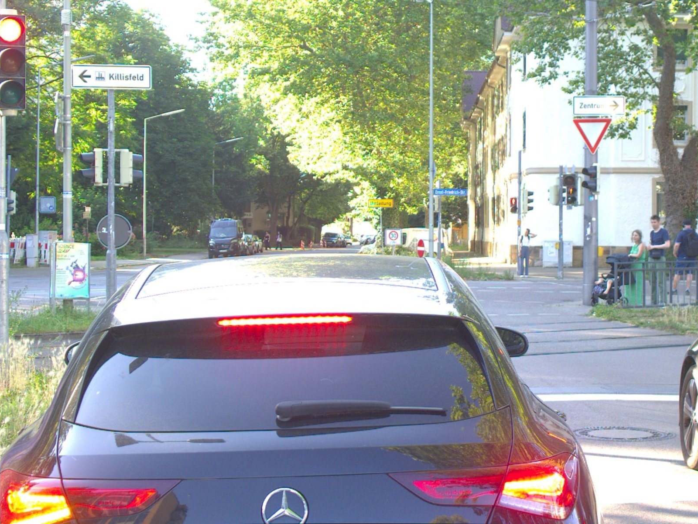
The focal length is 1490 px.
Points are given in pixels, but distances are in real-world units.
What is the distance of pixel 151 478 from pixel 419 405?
723 mm

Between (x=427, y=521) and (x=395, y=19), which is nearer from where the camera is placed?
(x=427, y=521)

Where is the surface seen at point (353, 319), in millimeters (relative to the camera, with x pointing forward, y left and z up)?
(4223, -12, -161)

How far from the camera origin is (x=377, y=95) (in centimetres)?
6561

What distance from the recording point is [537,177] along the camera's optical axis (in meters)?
60.6

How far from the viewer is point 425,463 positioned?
3.68 meters

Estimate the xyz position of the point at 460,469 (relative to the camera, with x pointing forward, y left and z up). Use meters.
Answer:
(3.71, -0.28, -0.51)

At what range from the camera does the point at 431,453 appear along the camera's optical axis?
386cm

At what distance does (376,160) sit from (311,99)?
4.38 meters

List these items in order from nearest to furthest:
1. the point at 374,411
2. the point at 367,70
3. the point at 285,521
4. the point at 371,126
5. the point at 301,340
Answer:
the point at 285,521 < the point at 374,411 < the point at 301,340 < the point at 367,70 < the point at 371,126

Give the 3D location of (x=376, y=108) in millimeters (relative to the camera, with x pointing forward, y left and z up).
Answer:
(65707, -1223, 6688)

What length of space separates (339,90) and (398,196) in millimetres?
5604

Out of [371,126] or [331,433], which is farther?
[371,126]

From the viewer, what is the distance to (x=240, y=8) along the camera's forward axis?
66.4 m

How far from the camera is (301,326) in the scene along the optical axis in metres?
4.08

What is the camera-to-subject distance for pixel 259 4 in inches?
2853

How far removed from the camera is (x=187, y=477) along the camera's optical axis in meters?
3.64

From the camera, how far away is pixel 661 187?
58.1 meters

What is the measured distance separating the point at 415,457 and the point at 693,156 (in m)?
44.3

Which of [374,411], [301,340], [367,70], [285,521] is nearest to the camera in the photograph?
[285,521]

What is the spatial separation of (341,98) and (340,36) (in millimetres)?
5029

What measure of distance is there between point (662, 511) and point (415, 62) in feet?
181
